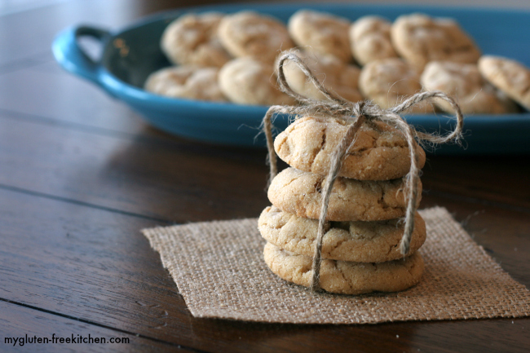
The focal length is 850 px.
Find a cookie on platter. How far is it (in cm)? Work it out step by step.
Location: (186, 83)
Edges: (146, 80), (218, 86)
Span in pixels = √((218 - 146)² + (86 - 80)²) = 72 px
True span ≈ 5.0 cm
Distance = focal length · true span / span in pixels = 850 · 5.0 / 72 = 59.0 cm
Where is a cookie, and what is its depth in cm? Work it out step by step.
Location: (339, 237)
Edges: (259, 229), (422, 244)
Span in pixels = √((422 - 259)² + (244 - 229)²) = 164 px
True span ≈ 6.8 cm
Distance = focal length · true span / span in pixels = 850 · 6.8 / 164 = 35.2 cm
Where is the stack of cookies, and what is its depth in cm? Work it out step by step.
Location: (348, 209)
Edges: (319, 117), (363, 292)
Span in pixels = √((363 - 319)² + (292 - 117)²) = 180 px
True span ≈ 7.4 cm
Distance = focal length · true span / span in pixels = 850 · 7.4 / 180 = 34.9 cm
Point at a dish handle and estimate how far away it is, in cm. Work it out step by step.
Location: (77, 54)
Edges: (68, 28), (105, 90)
Span in pixels = √((105 - 68)² + (90 - 28)²) = 72 px
True span ≈ 4.9 cm
Distance = focal length · true span / span in pixels = 850 · 4.9 / 72 = 57.8 cm
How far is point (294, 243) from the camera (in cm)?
35.5
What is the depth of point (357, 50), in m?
0.617
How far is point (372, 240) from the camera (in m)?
0.352
